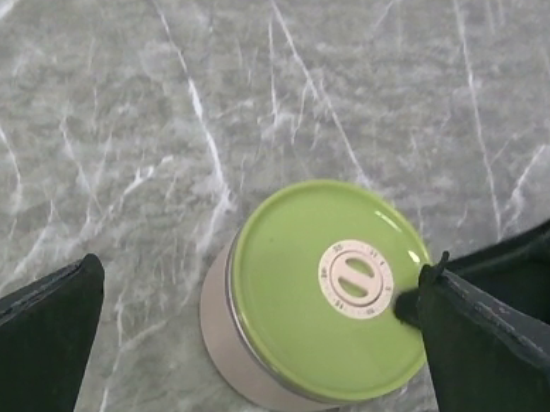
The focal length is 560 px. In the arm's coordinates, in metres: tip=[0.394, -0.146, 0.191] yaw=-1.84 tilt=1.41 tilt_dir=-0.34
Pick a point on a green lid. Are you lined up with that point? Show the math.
Green lid: pixel (325, 255)
Spot straight below the gripper: (141, 392)
Gap right in the image: about 0.074 m
Gap up in the image: about 0.063 m
Image right, in the arm's axes = (cos(yaw), sin(yaw)) = (cos(-1.84), sin(-1.84)) = (-0.266, -0.964)
Image up, in the arm's axes = (-sin(yaw), cos(yaw)) = (0.964, -0.266)
Move = gap right * image right + gap up * image up = 0.074 * (-0.266, -0.964) + 0.063 * (0.964, -0.266) = (0.041, -0.088) m
Goal = tip + move = (0.394, -0.146) + (0.041, -0.088) = (0.435, -0.234) m
Length of the move = sqrt(0.041^2 + (-0.088)^2) = 0.097 m
Lined up (within 0.02 m)? 0.097 >= 0.02, so no
